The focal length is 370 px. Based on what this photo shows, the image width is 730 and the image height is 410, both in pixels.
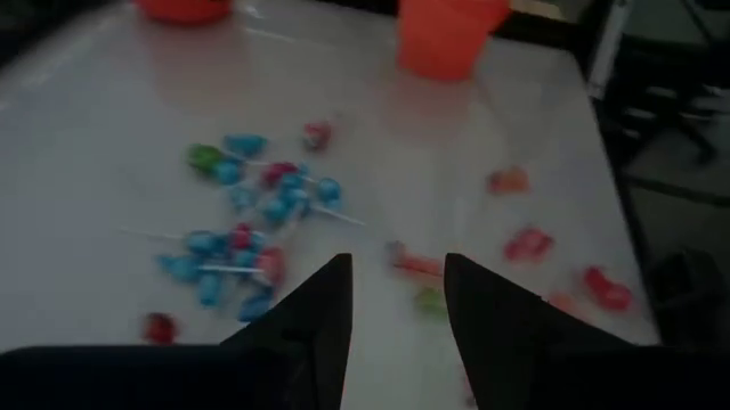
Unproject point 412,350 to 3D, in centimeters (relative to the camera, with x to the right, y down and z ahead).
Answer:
(3.5, 11.0, 28.6)

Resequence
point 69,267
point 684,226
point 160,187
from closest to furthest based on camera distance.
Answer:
point 69,267 → point 160,187 → point 684,226

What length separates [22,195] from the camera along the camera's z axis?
1.068 ft

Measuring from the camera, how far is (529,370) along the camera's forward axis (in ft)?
0.203

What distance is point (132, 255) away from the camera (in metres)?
0.304

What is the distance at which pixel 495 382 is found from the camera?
7.4 centimetres

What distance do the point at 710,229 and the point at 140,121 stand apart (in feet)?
6.603

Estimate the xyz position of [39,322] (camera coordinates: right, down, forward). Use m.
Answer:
(-0.238, 0.083, 0.266)

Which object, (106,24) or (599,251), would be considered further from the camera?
(106,24)

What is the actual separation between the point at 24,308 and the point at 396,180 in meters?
0.323

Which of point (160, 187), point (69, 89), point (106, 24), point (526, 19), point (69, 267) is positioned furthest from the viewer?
point (526, 19)

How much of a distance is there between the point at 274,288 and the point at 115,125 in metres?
0.261

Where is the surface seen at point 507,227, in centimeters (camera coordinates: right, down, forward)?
(13.9, 1.9, 36.6)

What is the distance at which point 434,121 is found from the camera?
0.451 m

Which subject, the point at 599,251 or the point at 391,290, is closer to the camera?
the point at 391,290

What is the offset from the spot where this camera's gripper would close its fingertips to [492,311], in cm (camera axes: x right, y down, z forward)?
(1.5, 0.2, -3.5)

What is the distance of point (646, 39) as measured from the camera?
0.609 metres

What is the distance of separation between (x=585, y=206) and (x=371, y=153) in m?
0.237

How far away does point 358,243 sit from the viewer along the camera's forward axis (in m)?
0.337

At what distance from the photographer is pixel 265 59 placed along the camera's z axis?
487mm

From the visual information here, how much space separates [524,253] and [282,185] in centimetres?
23.8

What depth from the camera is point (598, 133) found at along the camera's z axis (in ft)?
1.539

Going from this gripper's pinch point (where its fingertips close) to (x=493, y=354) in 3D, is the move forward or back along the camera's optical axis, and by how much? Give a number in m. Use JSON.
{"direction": "back", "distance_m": 0.035}

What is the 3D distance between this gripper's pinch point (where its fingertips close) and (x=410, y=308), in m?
0.208

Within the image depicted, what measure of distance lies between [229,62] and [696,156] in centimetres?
222.5

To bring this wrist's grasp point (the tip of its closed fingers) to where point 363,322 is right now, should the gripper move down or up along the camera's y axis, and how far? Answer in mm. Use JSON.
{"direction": "down", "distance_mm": 72}

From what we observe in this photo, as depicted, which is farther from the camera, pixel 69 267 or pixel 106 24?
pixel 106 24
